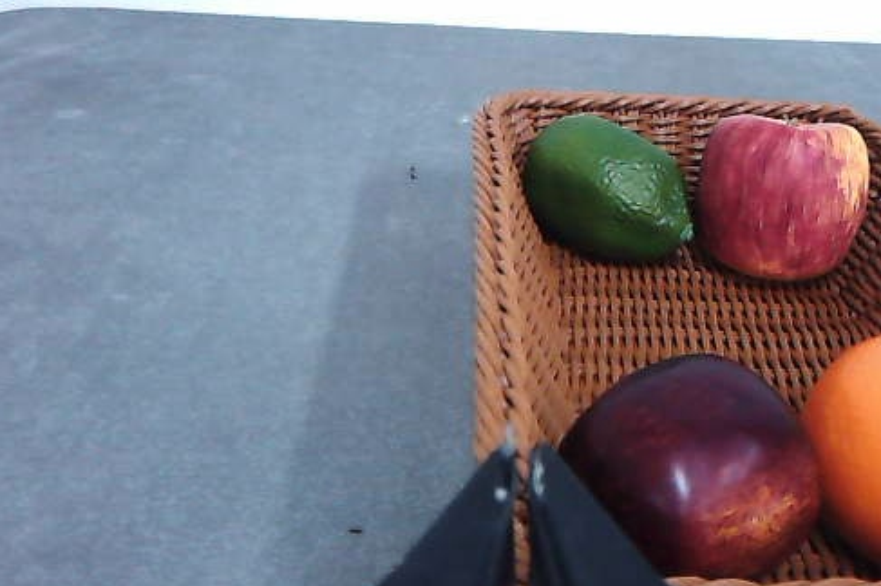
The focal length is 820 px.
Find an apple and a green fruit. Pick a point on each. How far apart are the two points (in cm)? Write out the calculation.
Apple: at (782, 201), depth ≈ 33.0 cm
Green fruit: at (605, 189), depth ≈ 34.8 cm
Difference across the image ≈ 7.0 cm
Depth difference = 34.8 - 33.0 = 1.8 cm
Total distance = √(difference across the image² + depth difference²) = √(7.0² + 1.8²) = 7.2 cm
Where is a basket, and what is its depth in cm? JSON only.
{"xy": [568, 321], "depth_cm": 33.5}
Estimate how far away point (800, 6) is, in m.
0.712
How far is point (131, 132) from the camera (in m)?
0.482
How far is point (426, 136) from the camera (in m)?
0.509
